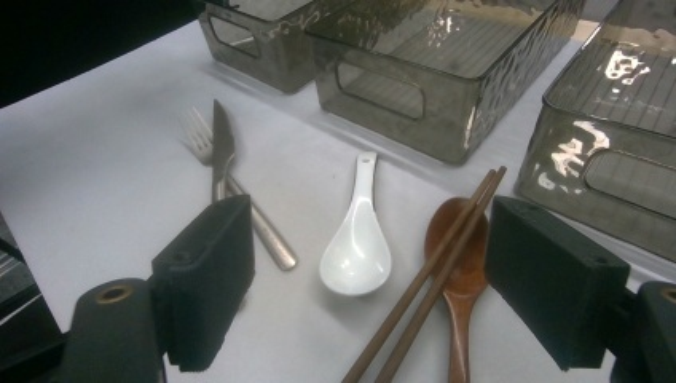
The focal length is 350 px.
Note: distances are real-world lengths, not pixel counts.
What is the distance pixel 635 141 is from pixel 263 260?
0.218 meters

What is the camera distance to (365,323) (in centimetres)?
19.8

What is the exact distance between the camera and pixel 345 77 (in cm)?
28.5

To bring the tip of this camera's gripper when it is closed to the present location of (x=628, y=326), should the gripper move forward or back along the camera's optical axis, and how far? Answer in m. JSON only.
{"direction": "back", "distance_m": 0.049}

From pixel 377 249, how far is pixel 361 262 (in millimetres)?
14

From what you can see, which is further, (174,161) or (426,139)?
(174,161)

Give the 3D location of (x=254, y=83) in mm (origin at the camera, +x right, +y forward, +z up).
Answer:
(-93, 385, 120)

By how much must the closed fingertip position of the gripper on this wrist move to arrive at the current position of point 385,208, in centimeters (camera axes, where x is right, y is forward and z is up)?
(2.5, 13.8, -0.5)

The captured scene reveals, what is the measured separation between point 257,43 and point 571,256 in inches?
13.08

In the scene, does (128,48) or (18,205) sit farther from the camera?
(128,48)

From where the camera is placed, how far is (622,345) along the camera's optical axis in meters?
0.064

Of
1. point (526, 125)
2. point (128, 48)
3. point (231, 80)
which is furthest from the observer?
point (128, 48)

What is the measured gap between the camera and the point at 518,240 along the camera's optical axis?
88 mm

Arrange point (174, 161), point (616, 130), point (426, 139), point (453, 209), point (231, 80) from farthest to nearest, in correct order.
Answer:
point (231, 80) → point (174, 161) → point (426, 139) → point (453, 209) → point (616, 130)

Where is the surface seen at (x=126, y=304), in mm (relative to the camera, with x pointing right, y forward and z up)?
(-37, 61, -20)

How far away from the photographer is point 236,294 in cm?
8.5

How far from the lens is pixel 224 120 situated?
33.3 cm

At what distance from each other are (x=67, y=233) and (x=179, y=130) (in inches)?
5.18

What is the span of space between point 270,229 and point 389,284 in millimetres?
93

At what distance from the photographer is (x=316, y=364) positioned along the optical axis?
0.186 metres

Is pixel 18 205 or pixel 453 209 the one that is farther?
pixel 18 205

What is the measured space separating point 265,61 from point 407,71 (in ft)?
0.563

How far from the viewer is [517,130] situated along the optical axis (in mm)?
288

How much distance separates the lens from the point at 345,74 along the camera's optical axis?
0.283 metres

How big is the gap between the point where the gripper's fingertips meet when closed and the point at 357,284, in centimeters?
9.1

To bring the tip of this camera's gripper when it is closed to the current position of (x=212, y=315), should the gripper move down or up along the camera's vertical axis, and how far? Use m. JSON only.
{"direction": "down", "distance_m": 0.019}

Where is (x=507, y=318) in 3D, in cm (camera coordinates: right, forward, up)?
(9.4, 19.0, -7.0)
